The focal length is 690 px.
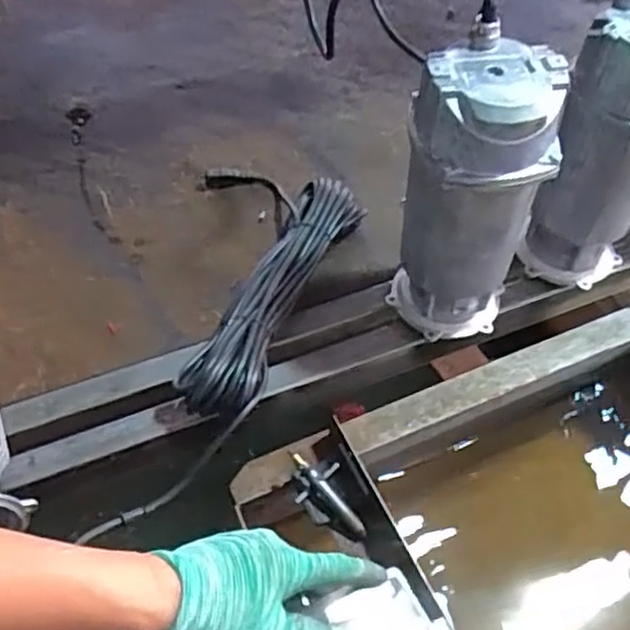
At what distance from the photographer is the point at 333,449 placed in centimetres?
69.4

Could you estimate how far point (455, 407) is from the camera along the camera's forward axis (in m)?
0.741

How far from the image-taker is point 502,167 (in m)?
0.602

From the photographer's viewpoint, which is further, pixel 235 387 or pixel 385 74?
pixel 385 74

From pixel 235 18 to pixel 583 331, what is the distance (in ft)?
2.706

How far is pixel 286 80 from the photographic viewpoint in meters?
1.129

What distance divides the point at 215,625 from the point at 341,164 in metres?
0.711

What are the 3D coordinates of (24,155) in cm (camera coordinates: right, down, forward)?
(-39.4, -21.3, 98.9)

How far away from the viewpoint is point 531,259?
2.826 ft

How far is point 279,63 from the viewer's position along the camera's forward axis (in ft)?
3.828

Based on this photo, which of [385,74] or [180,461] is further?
[385,74]

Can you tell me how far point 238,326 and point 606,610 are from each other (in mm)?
538

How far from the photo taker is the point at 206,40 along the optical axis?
1205 millimetres

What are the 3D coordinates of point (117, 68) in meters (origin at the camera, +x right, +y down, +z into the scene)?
(-0.300, -0.372, 1.117)

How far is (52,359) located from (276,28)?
0.729 metres

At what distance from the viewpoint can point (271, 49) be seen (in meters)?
1.189

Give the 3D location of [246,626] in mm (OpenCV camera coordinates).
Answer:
(-45, 203, 432)

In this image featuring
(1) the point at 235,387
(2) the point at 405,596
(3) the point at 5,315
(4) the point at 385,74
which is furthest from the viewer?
(4) the point at 385,74

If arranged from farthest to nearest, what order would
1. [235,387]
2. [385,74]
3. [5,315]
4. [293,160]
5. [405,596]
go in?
[385,74]
[293,160]
[5,315]
[235,387]
[405,596]

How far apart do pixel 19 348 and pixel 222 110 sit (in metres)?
0.499

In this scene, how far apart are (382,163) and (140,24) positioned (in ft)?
1.728

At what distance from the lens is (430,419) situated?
73.2 cm

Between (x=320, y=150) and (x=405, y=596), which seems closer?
(x=405, y=596)
